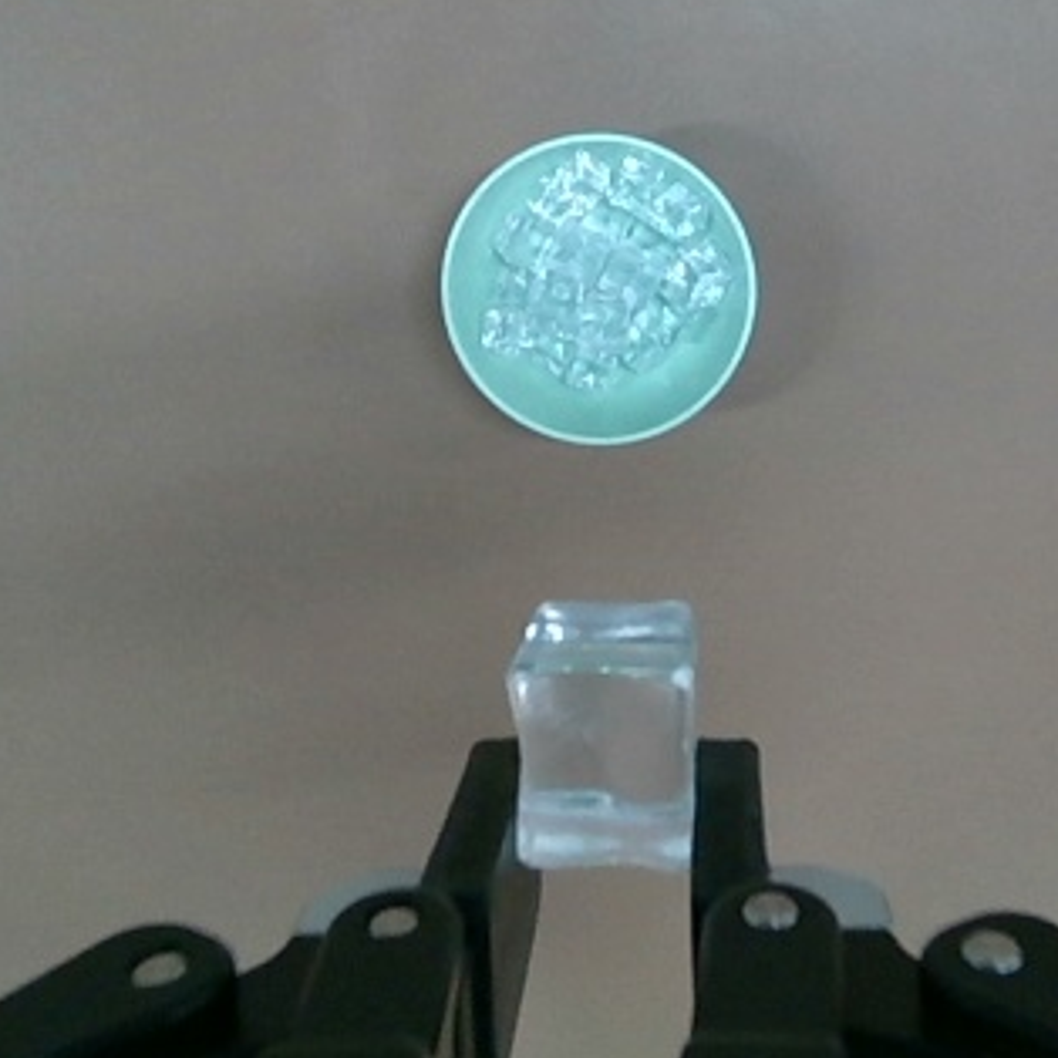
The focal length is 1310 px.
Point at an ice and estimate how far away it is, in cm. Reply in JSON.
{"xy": [604, 668], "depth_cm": 16.9}
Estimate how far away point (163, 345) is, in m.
0.618
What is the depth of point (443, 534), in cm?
63.6
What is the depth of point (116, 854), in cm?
67.1
